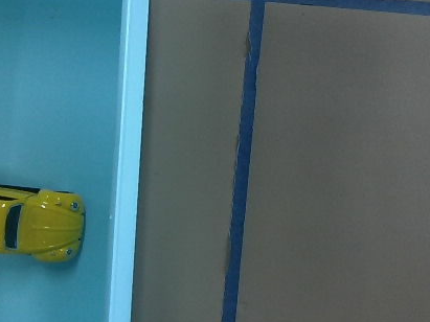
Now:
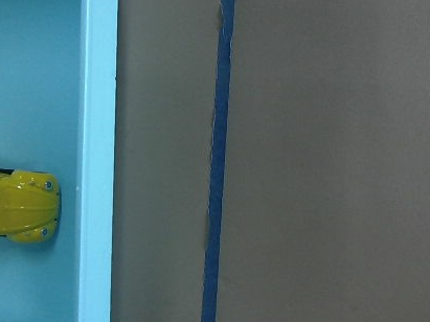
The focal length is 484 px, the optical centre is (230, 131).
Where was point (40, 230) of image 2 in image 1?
[65, 250]
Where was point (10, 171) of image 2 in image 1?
[37, 191]
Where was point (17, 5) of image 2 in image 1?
[48, 27]
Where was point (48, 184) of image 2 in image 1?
[74, 205]
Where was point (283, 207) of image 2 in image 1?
[303, 234]
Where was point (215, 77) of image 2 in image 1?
[240, 103]
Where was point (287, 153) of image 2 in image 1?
[309, 180]
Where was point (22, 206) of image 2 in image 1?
[48, 226]
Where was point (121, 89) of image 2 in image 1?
[148, 112]
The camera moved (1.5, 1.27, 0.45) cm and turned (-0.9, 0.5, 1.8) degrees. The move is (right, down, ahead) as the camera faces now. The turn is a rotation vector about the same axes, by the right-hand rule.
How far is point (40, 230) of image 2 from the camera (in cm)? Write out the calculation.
Match in image 1: (65, 250)
Lens distortion: small
With the camera's turn undone = (65, 250) rotated by (0.9, -0.5, -1.8) degrees = (65, 247)
Shift in x = 65 − 40 = 25 px
Pixels from centre = 65 − 230 = -165 px
Depth = (focal length × move right − pixels from centre × move ahead) / shift = (484 × 1.5 − (-165) × 0.45) / 25 = (726 − (-74.25)) / 25 = 800.25 / 25 = 32.0 cm
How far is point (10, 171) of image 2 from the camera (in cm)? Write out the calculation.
Match in image 1: (37, 191)
Lens distortion: small
With the camera's turn undone = (37, 191) rotated by (0.9, -0.5, -1.8) degrees = (34, 190)
Shift in x = 34 − 10 = 24 px
Pixels from centre = 34 − 230 = -196 px
Depth = (focal length × move right − pixels from centre × move ahead) / shift = (484 × 1.5 − (-196) × 0.45) / 24 = (726 − (-88.2)) / 24 = 814.2 / 24 = 33.9 cm
